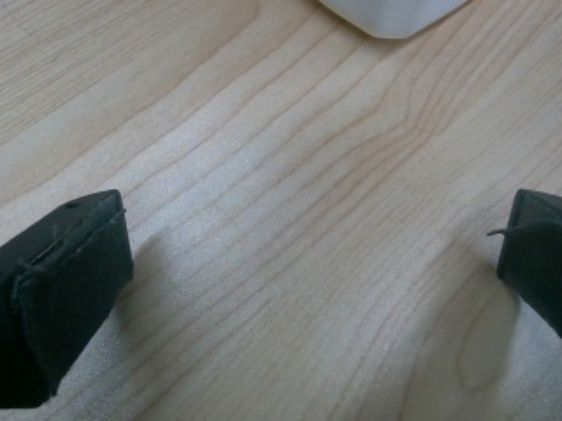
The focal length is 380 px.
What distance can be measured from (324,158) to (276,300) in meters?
0.05

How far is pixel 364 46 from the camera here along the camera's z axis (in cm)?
13.9

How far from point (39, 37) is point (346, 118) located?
0.12 m

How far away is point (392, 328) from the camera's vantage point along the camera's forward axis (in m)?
0.10

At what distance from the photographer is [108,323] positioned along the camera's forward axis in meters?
0.10

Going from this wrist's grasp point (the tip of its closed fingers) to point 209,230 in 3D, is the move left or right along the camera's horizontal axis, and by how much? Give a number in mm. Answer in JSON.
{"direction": "left", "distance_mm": 32}

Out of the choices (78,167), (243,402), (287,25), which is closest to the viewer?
(243,402)

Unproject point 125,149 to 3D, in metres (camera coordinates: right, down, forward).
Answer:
(-0.050, -0.019, 0.123)

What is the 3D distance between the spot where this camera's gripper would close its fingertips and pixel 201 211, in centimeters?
3.5

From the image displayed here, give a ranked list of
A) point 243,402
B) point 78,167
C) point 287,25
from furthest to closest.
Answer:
point 287,25
point 78,167
point 243,402

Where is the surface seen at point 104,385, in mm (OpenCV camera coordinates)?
(-44, 44, 96)

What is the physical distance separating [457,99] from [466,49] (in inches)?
0.93

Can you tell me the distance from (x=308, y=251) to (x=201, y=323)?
3.5 centimetres

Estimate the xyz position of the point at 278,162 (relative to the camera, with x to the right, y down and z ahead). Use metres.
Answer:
(-0.001, -0.015, 0.120)

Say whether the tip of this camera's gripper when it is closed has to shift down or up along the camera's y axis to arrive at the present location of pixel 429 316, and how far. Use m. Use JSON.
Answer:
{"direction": "down", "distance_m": 0.027}

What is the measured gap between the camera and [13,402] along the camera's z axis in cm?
6.1

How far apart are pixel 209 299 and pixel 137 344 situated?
22mm

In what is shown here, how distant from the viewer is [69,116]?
0.13 m

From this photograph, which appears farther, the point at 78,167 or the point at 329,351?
the point at 78,167

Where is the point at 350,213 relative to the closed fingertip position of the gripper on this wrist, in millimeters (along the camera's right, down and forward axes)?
(9, -1, 2)

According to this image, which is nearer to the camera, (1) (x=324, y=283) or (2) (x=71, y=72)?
(1) (x=324, y=283)

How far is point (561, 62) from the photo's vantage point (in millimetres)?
136

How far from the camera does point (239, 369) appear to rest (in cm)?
9.7

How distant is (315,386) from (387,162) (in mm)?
69

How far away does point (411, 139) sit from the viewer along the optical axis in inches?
4.86

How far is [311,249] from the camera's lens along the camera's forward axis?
0.358 ft
